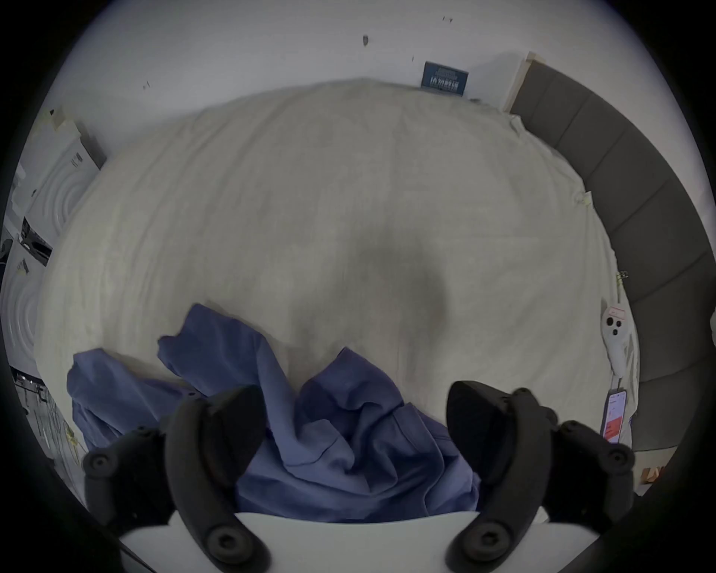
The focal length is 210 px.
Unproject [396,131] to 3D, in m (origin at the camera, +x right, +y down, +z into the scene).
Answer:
(0.070, -0.288, 0.320)

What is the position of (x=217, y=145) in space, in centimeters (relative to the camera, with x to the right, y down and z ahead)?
(-29.3, -29.6, 31.3)

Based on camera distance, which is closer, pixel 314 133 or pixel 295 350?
pixel 295 350

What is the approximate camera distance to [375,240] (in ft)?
0.739

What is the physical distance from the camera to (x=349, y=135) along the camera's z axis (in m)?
0.310

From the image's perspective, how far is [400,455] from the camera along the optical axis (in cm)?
13.5

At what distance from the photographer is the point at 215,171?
10.80 inches

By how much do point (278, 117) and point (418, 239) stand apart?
427mm

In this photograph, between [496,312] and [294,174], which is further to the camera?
[294,174]

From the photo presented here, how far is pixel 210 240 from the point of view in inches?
8.73

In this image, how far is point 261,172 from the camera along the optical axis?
268 mm

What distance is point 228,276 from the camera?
205 millimetres

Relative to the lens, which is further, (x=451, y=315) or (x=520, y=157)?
(x=520, y=157)

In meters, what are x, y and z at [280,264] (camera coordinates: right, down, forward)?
(-0.082, -0.023, 0.212)

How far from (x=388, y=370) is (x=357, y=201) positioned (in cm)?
19.2

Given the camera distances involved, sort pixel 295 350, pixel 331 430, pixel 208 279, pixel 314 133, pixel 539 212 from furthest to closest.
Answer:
pixel 314 133
pixel 539 212
pixel 208 279
pixel 295 350
pixel 331 430

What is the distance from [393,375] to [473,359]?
83mm

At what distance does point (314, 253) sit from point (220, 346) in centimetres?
13.4

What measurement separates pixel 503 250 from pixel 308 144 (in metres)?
0.335

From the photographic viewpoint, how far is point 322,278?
208mm

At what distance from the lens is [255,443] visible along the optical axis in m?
0.074

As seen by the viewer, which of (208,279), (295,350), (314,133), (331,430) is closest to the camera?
(331,430)

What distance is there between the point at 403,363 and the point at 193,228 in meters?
0.312
